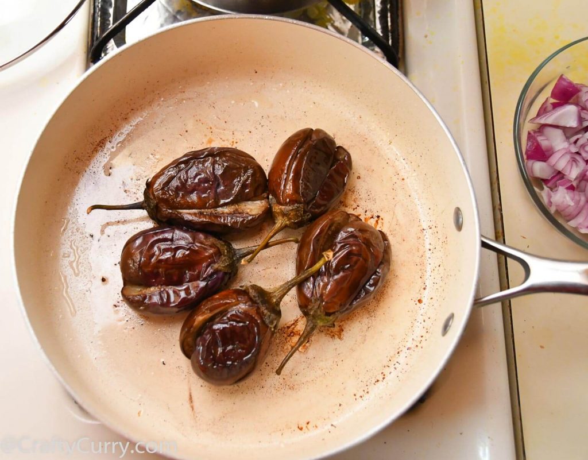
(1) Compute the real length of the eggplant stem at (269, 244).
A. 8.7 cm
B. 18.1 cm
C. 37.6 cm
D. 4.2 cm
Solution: D.
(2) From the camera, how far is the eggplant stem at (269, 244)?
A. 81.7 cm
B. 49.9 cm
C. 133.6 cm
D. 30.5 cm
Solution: B.
